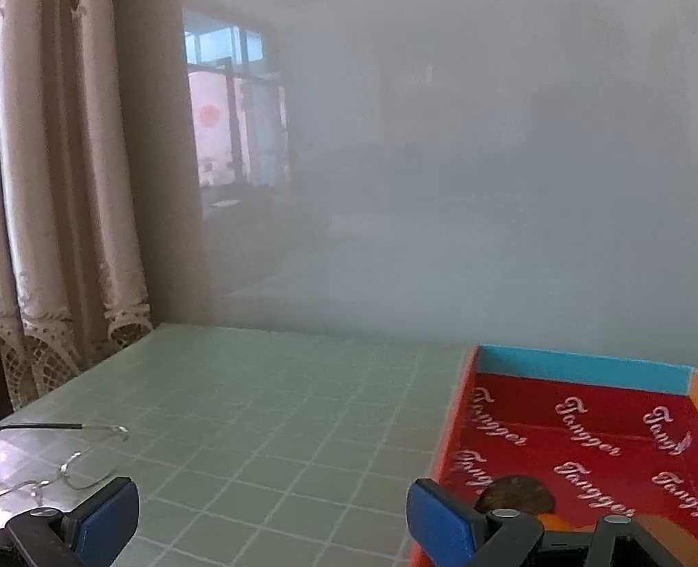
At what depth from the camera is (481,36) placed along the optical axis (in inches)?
18.33

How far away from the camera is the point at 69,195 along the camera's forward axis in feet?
1.843

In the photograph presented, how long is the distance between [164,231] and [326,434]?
0.405 meters

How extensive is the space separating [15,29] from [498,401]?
640 millimetres

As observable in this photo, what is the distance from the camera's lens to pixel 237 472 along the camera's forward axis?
29.0cm

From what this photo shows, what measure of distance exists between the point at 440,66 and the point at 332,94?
0.120m

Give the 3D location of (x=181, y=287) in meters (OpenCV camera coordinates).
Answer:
(-0.214, 0.002, 0.638)

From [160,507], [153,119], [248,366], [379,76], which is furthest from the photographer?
[153,119]

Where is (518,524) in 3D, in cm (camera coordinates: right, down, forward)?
(3.6, 4.7, 9.2)

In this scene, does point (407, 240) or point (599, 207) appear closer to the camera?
point (599, 207)

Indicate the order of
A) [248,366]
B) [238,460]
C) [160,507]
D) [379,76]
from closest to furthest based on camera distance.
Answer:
[160,507] → [238,460] → [248,366] → [379,76]

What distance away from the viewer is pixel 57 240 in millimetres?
550

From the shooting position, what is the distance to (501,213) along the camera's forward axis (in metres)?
0.498

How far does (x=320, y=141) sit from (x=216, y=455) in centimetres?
35.8

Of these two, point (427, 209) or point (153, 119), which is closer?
point (427, 209)

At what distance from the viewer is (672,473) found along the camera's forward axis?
26.9 centimetres

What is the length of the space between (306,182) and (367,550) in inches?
16.30

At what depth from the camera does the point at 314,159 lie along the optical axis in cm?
55.0

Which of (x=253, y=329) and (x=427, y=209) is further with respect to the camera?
(x=253, y=329)

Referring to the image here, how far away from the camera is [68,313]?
560 mm

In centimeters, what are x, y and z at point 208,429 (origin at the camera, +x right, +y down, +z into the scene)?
(-9.9, 10.4, 34.5)

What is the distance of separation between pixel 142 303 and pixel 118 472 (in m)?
0.358

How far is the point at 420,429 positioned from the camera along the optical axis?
0.343m
